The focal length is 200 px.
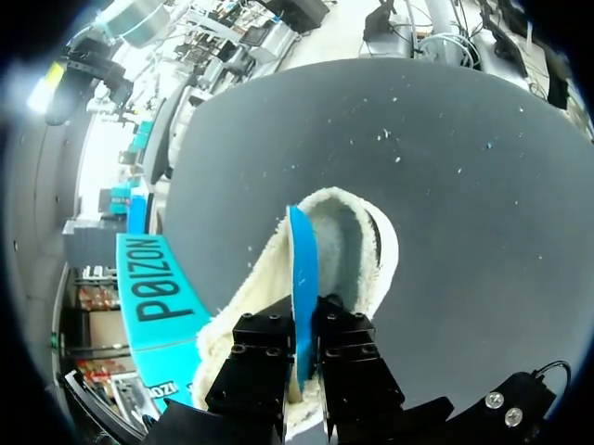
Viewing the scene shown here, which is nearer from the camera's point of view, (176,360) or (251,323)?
(251,323)

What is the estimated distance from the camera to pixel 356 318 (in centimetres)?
8.5

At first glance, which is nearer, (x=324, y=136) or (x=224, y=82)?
(x=324, y=136)

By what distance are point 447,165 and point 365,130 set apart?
0.075 meters

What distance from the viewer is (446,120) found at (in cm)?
10.4

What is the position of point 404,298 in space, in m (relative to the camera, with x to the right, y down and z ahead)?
(0.073, 0.051, 0.122)

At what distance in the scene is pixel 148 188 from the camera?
3.027 feet

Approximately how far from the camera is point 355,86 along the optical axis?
0.151 meters

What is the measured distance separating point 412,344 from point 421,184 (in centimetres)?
12.0

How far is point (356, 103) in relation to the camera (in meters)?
0.151

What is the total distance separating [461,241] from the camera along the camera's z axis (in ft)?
0.330

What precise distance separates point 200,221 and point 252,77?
1841mm

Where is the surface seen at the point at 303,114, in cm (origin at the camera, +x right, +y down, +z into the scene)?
(0.1, -12.3, 18.8)

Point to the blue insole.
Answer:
[302,260]

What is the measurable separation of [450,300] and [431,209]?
66mm

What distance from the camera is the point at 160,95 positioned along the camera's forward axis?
7.852ft

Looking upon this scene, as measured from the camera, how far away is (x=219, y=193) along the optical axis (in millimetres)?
275

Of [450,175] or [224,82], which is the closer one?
[450,175]
